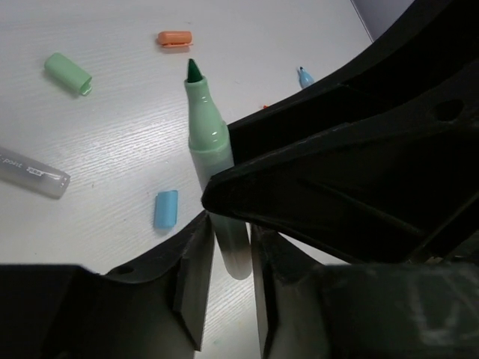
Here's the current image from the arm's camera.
<question>Which way in the image would the green cap located at (67, 72) need to slide to cover the blue cap located at (165, 209), left or right?</question>
<answer>right</answer>
<question>If a person has spotted the green cap located at (67, 72), is looking leftward in the picture the right advice for finding the blue cap located at (165, 209)?</question>
<answer>no</answer>
<question>Would the blue cap located at (165, 209) have a smaller row number than the orange cap located at (174, 37) in an image array where row 0 is the top?</question>
<answer>no</answer>
